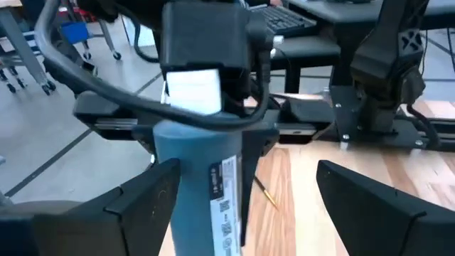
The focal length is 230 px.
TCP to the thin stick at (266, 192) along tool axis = 19.1 cm
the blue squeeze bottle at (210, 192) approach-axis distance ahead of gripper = 0.8 cm
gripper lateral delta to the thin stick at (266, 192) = Right: 4.7 cm
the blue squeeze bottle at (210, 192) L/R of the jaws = Left
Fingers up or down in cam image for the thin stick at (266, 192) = Down
